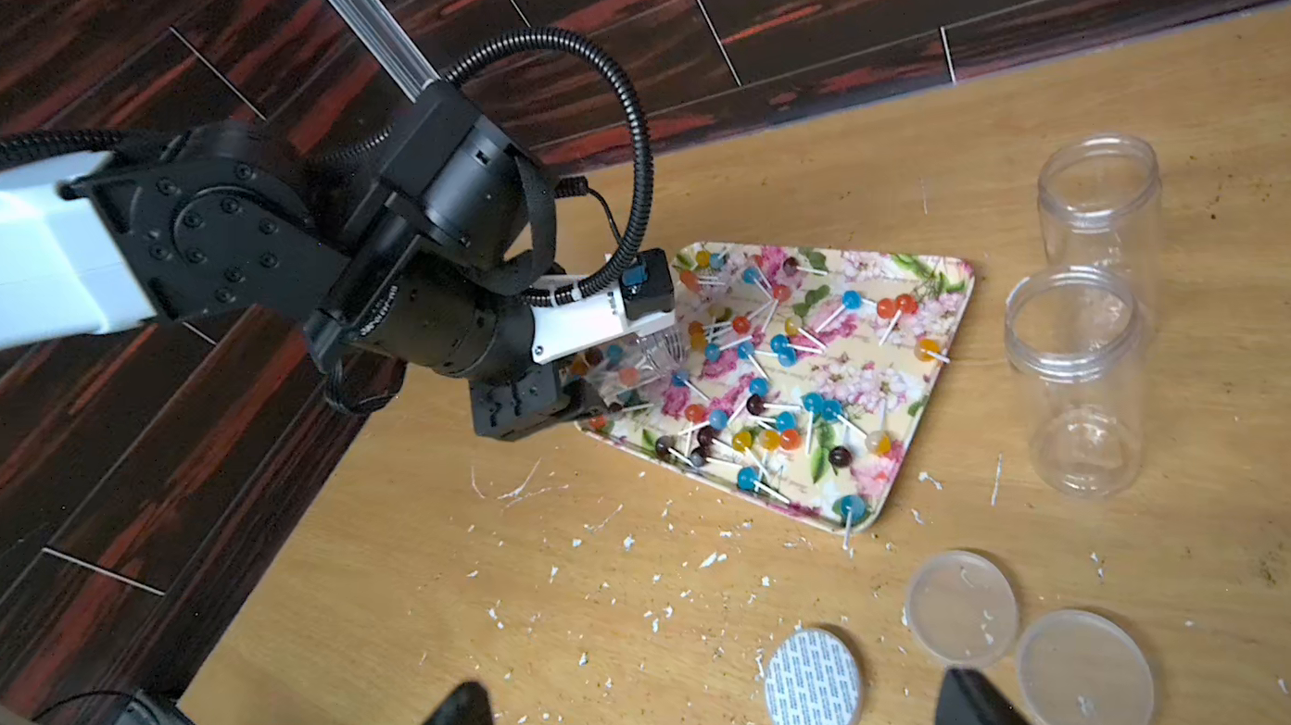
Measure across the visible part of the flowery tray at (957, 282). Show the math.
Real span ≈ 21.3 cm
Edges: (723, 491), (824, 247)
Span in pixels = √((824 − 723)² + (491 − 247)²) = 264 px
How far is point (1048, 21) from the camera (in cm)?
54.8
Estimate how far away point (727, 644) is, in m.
0.380
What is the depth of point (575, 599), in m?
0.453
